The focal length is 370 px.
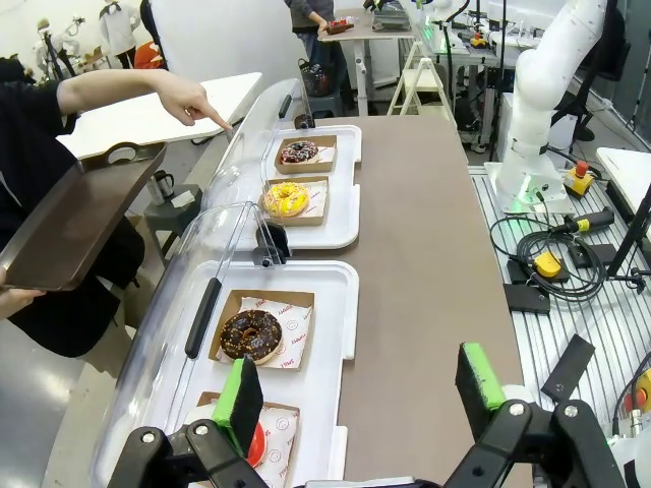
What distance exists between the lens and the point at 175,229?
5.564ft

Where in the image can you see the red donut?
(255, 445)

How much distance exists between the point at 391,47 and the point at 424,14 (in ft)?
2.27

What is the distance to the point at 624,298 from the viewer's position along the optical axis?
0.65 meters

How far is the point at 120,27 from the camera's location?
121.30 inches

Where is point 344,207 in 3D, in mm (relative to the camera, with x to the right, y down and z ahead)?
(39, -84, 739)

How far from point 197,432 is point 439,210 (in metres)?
0.69

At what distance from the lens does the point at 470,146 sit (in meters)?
2.45

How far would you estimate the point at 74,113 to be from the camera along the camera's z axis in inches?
23.33

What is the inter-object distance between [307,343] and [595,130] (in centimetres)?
341.7

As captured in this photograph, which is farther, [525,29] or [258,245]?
[525,29]

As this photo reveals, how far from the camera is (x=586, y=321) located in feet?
2.10

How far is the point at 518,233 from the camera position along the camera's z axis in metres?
0.84

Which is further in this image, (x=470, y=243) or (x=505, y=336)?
(x=470, y=243)

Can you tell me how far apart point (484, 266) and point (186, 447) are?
0.61 m

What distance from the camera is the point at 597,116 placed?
9.036 feet

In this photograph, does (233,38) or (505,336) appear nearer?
(505,336)

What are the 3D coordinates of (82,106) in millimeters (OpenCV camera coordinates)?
(-483, -286, 581)
